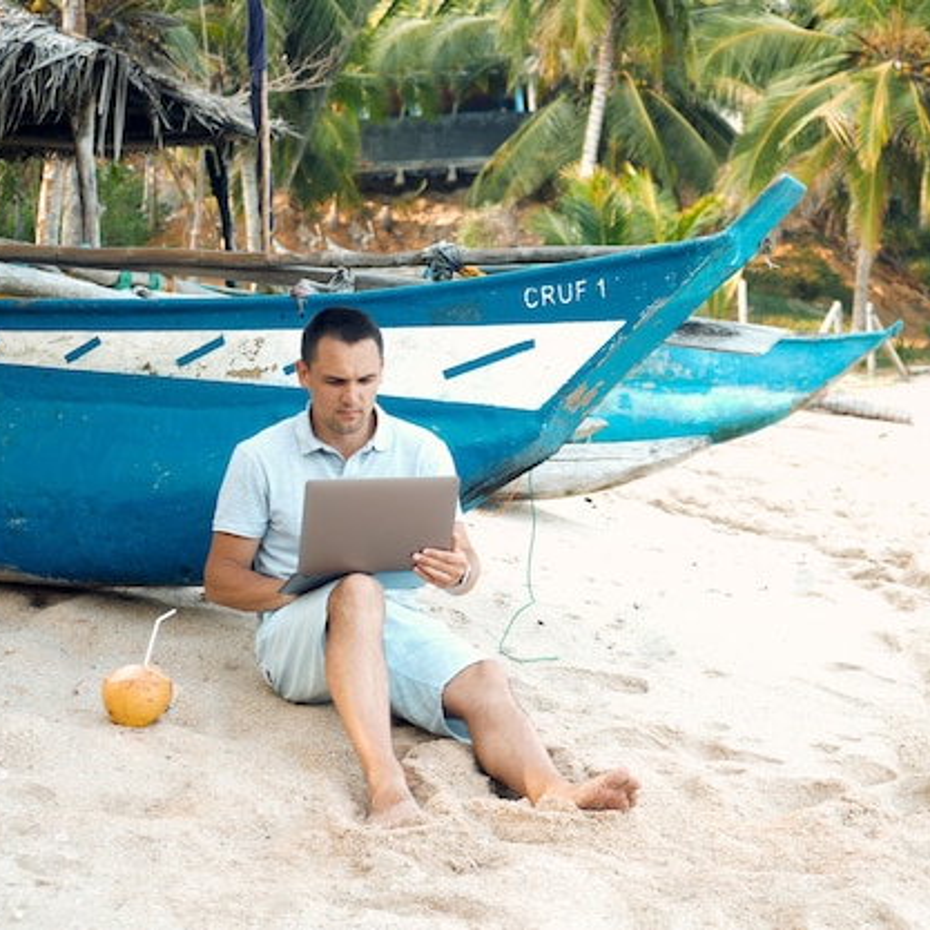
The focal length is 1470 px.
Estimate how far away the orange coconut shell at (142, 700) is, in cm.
328.7
